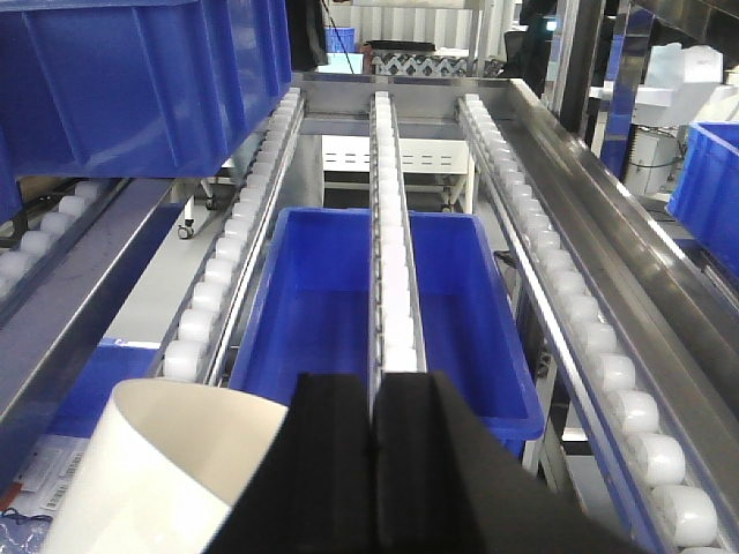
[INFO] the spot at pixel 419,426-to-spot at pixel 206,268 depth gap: 37.7 centimeters.
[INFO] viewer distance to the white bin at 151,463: 16.9 centimeters.
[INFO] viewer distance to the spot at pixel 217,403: 25.6 centimeters.
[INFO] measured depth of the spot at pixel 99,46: 47.5 centimeters.
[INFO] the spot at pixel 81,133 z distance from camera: 52.4 centimeters.
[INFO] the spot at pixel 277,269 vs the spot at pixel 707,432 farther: The spot at pixel 277,269.
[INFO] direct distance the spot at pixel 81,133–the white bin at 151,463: 44.2 centimeters.
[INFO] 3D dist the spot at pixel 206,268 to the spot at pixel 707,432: 37.1 centimeters.
